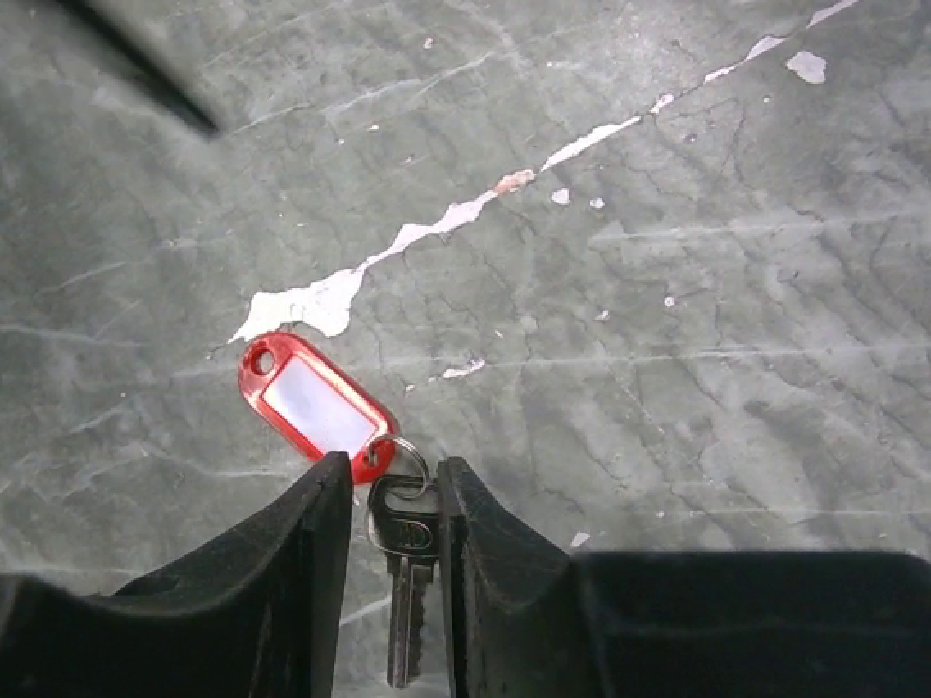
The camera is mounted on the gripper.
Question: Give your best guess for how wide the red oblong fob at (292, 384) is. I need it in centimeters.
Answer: ~2.2 cm

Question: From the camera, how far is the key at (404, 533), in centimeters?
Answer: ~15.9 cm

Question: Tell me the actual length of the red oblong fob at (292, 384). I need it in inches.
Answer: ~1.9 in

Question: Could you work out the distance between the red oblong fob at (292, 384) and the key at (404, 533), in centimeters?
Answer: ~4.7 cm

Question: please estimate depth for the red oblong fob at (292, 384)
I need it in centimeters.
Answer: ~16.6 cm

